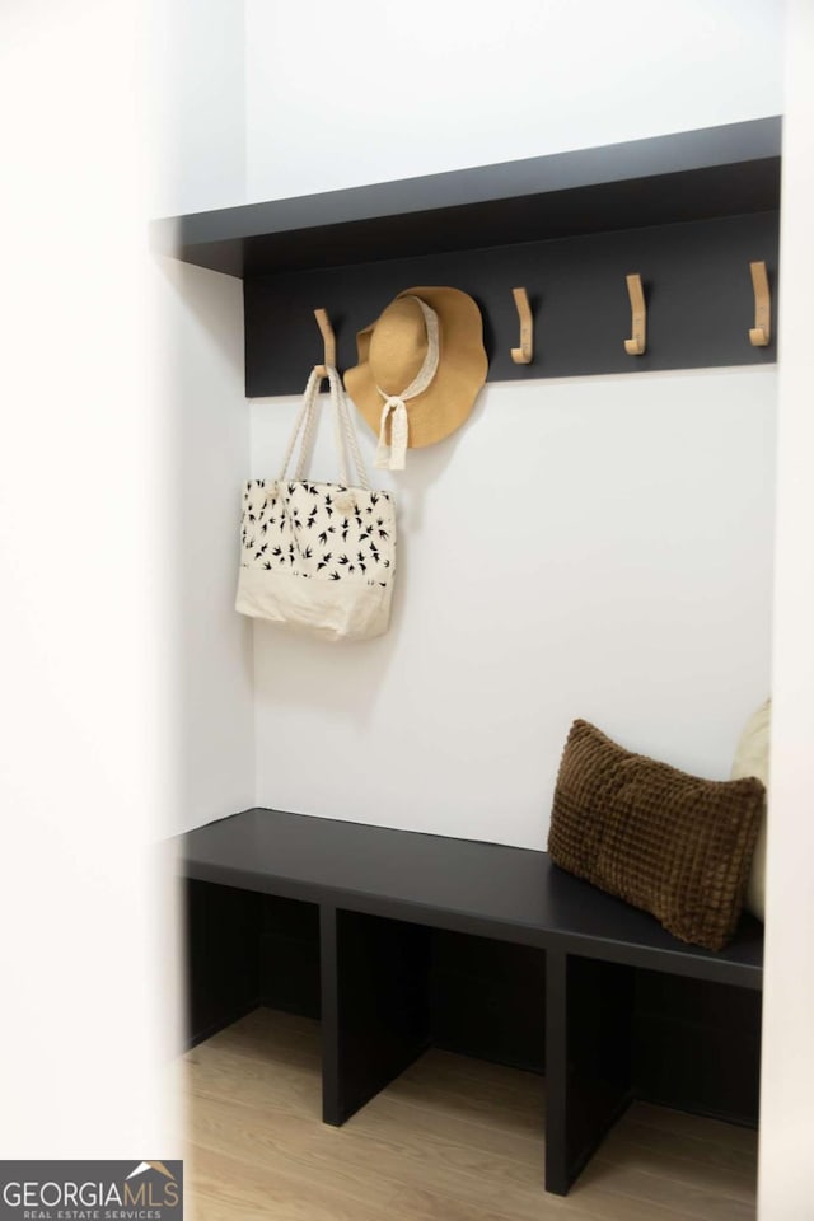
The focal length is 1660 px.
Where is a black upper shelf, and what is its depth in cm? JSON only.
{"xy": [492, 204], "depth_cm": 322.4}
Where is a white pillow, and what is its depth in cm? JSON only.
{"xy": [758, 768], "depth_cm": 317.2}
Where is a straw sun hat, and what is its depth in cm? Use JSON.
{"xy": [419, 370], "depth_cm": 359.4}
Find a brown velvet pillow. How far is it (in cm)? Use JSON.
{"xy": [655, 836], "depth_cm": 317.4}
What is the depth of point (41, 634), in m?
1.818
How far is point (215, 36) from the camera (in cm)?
375.7
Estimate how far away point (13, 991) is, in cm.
183.1
